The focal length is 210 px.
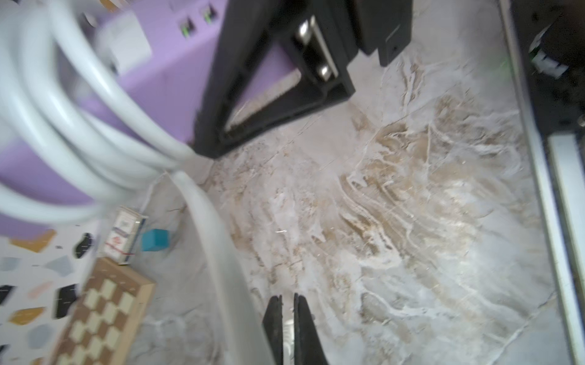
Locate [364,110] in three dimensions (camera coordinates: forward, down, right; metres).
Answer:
(0.330, -0.104, 0.112)

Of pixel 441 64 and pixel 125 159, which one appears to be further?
pixel 441 64

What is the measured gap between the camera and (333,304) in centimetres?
26.6

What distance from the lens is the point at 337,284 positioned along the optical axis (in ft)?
0.890

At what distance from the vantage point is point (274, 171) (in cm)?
34.3

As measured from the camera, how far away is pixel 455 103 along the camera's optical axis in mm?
297

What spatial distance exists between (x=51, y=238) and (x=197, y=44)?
54.4 cm

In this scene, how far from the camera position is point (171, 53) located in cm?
7.1

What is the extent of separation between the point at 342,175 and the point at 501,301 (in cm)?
21.9

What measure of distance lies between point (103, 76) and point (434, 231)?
31.9 cm

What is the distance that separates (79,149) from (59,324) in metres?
0.560

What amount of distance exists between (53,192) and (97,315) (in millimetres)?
389

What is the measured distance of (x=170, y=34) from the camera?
74 millimetres

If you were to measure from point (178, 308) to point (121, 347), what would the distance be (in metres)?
0.101

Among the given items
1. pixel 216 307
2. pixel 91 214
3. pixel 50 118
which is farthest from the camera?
pixel 216 307

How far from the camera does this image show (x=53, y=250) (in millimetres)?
381

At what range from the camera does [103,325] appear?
0.315 m

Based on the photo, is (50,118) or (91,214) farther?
(91,214)

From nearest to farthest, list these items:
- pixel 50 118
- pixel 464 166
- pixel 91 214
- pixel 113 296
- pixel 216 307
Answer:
1. pixel 50 118
2. pixel 91 214
3. pixel 464 166
4. pixel 216 307
5. pixel 113 296

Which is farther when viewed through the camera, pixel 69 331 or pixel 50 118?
pixel 69 331

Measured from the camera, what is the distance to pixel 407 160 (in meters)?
0.292

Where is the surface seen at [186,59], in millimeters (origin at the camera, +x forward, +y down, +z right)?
(72, -39, -36)

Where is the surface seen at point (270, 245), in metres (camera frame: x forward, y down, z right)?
(0.310, 0.091, -0.034)
